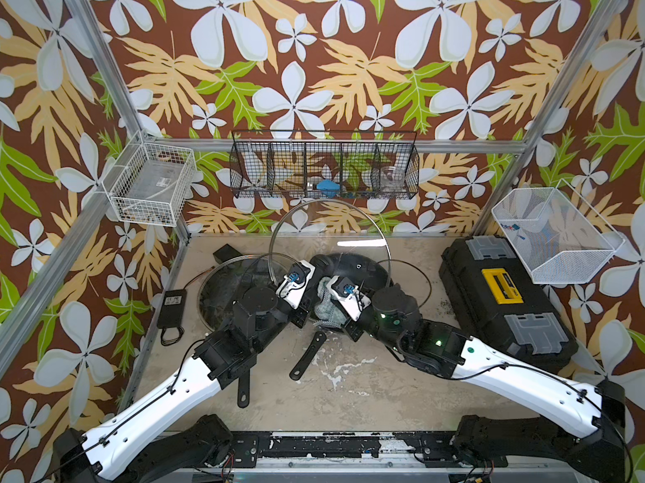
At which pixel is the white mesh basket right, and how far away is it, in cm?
(559, 237), 83.5 cm
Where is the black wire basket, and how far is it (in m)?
(307, 164), 0.990 m
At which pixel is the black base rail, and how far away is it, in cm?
(348, 448), 76.7 cm
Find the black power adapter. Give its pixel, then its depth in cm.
(171, 315), 99.8 cm
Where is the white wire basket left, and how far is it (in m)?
(152, 184), 0.874 m
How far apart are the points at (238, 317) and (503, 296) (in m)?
0.733
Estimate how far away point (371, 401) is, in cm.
83.9
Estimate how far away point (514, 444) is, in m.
0.550
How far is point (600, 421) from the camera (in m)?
0.400
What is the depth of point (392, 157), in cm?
96.8
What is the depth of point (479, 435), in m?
0.624
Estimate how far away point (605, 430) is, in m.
0.391
